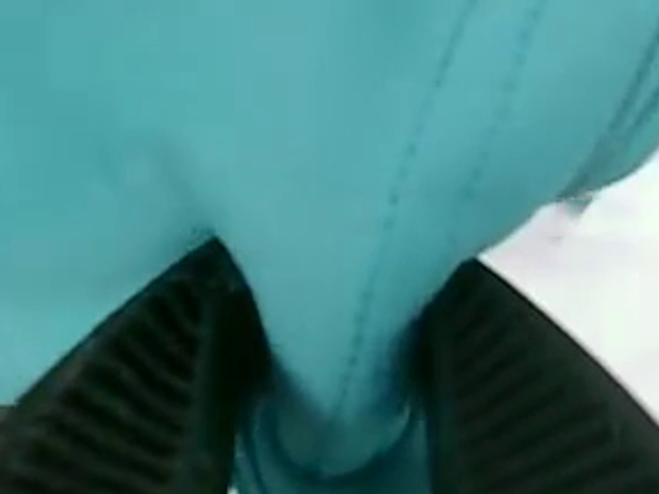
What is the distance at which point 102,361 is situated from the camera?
108 mm

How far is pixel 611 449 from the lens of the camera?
0.095m

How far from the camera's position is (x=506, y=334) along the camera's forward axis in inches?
4.42

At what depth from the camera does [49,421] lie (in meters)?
0.100

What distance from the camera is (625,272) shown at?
28.5cm

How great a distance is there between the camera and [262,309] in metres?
0.130

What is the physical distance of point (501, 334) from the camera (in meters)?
0.112

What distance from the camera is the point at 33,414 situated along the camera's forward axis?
0.331 feet

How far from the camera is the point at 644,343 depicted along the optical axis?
29.2 cm

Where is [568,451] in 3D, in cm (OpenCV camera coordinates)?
(2.1, 1.8, 9.5)

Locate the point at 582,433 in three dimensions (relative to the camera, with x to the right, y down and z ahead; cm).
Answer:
(2.3, 1.7, 9.7)

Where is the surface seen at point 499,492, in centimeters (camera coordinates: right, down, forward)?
(1.5, 2.1, 9.2)
